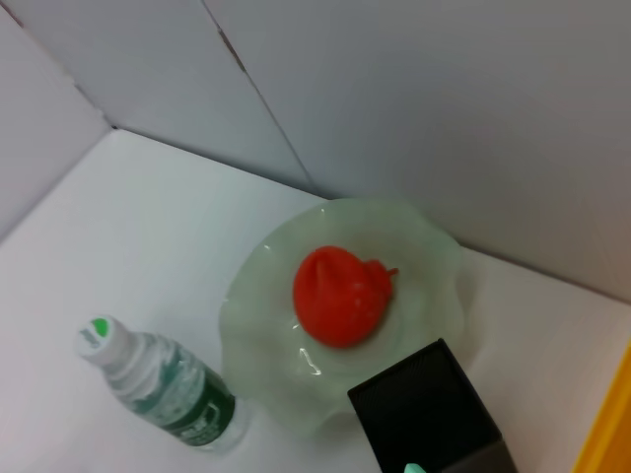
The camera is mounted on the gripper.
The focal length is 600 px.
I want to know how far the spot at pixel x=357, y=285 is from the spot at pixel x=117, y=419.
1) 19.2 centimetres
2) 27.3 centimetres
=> 2
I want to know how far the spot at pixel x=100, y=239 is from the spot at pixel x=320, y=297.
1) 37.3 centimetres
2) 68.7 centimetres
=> 1
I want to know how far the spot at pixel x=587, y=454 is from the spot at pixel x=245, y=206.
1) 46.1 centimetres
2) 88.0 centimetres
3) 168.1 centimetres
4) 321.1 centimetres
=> 1
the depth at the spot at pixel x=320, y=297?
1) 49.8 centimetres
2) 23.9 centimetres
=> 1
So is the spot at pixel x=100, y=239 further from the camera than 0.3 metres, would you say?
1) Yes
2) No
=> 1
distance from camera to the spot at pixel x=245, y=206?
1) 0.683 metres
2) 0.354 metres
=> 1
